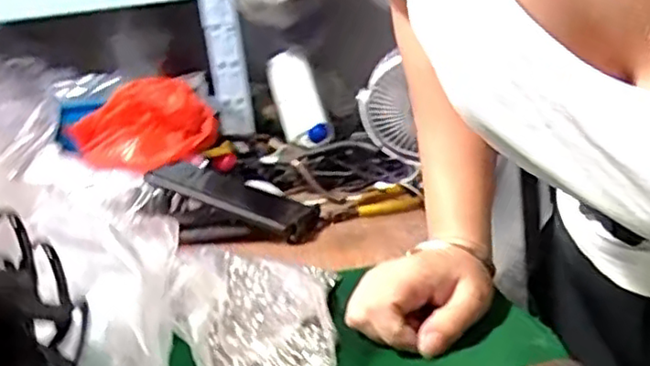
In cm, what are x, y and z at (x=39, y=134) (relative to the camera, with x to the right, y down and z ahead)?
(-36.3, -6.2, 85.9)

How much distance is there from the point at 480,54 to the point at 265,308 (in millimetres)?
222

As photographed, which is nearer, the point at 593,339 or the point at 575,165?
the point at 575,165

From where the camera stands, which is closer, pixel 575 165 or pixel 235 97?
pixel 575 165

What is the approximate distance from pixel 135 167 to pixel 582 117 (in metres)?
0.623

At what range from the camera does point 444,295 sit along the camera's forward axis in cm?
40.9

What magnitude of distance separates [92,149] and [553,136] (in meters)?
0.684

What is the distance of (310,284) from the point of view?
0.492 meters

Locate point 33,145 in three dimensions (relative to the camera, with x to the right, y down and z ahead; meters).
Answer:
(-0.362, -0.046, 0.837)

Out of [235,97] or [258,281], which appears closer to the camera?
[258,281]

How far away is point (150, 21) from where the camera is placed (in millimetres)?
1308

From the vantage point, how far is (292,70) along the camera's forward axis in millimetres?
1144

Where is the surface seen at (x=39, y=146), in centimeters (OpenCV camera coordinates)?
(-35.5, -4.5, 84.0)

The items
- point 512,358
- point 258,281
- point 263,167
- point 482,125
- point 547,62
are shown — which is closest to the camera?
point 547,62

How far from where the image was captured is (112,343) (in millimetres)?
320

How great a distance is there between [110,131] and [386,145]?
1.150 ft

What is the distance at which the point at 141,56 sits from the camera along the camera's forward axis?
1.297 m

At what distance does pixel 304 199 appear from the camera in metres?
0.816

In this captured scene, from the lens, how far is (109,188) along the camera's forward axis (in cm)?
75.8

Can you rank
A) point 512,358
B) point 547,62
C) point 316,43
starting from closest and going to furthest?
point 547,62
point 512,358
point 316,43

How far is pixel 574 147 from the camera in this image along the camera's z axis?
0.896 feet

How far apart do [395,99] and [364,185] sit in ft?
0.361

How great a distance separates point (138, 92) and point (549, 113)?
0.661m
